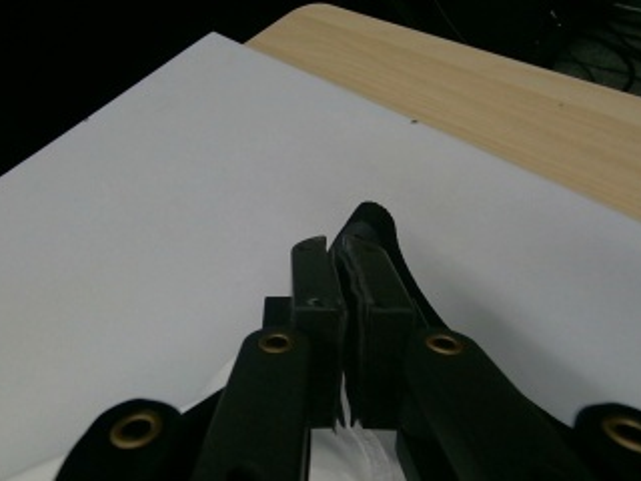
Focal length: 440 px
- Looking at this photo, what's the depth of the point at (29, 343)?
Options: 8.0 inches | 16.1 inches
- 8.0 inches
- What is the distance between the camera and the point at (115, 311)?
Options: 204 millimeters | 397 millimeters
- 204 millimeters
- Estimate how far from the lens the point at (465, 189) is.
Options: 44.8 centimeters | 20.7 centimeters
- 20.7 centimeters
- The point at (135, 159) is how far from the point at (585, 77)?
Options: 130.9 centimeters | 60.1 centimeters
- 130.9 centimeters
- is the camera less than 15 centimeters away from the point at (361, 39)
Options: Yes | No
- No
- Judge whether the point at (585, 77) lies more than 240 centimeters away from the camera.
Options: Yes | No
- No
